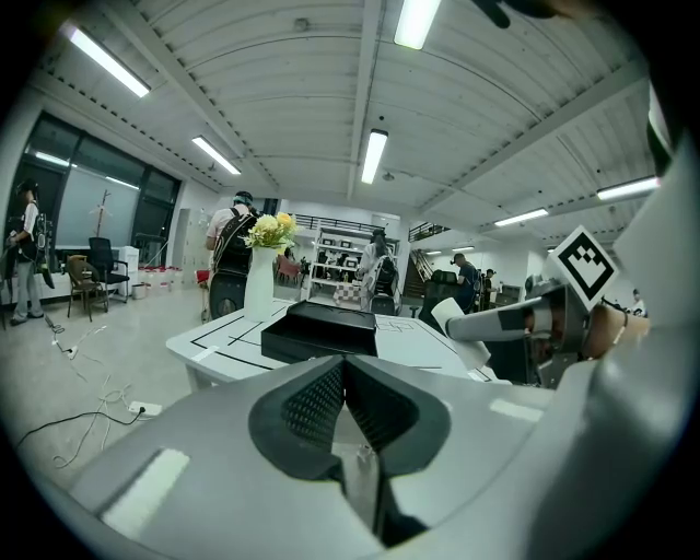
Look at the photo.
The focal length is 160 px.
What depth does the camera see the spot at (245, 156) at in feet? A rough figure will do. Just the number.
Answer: 8
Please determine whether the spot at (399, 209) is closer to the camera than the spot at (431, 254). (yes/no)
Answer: yes
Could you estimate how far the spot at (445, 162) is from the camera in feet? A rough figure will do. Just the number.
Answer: 7
